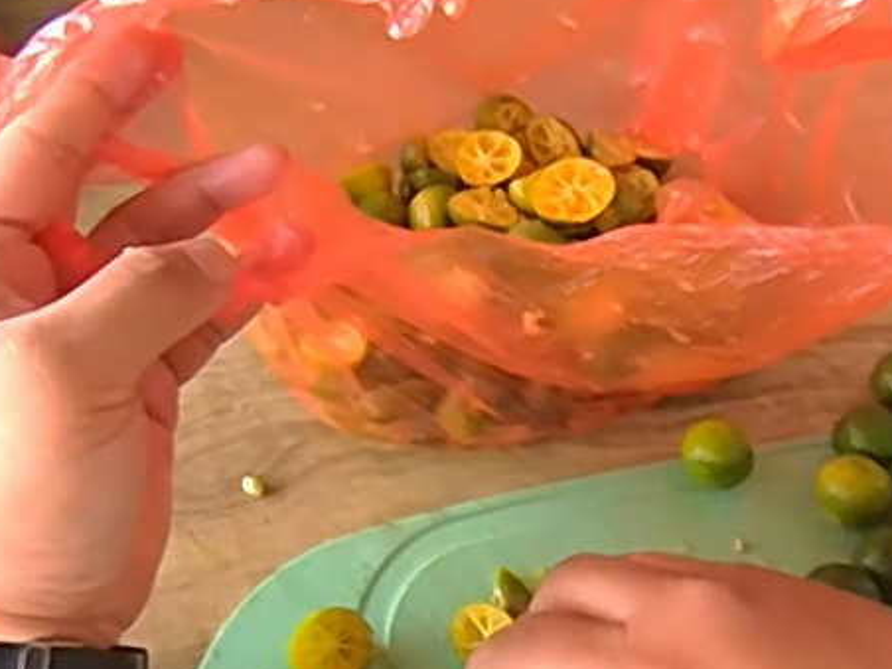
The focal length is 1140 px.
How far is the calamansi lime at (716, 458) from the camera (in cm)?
41.4
